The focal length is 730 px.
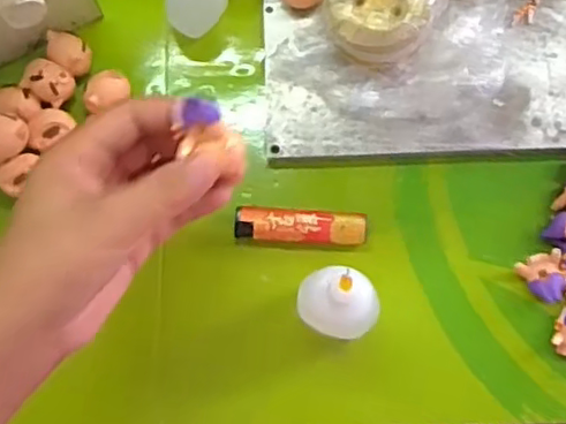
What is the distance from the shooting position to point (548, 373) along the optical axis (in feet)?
1.38

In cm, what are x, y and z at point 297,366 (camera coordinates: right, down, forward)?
(0.9, 9.3, 43.4)

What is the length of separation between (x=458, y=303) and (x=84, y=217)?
231 millimetres

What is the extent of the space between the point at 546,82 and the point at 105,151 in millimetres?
284

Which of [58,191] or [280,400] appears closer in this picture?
[58,191]

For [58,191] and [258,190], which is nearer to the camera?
[58,191]

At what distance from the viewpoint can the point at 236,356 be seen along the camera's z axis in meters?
0.43

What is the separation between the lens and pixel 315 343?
1.432ft

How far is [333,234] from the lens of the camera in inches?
17.33

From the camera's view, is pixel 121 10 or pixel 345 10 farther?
pixel 121 10

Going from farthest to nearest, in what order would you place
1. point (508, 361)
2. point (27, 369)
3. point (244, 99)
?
point (244, 99) → point (508, 361) → point (27, 369)

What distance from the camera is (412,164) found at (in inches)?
17.87

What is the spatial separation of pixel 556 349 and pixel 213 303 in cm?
20.5

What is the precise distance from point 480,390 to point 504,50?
21.6 centimetres

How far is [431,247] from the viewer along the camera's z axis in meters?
0.45

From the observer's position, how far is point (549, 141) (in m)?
0.45

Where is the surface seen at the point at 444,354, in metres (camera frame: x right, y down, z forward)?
(0.096, 0.085, 0.428)

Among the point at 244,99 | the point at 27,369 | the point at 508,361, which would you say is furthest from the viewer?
the point at 244,99

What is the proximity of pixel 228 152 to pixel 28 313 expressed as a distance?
0.372 ft

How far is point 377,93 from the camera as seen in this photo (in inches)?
17.76

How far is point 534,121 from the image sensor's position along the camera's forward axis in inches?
17.96

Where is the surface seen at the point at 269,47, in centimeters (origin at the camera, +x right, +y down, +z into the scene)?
(-0.9, -10.6, 47.2)

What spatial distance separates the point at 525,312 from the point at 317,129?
0.556 ft
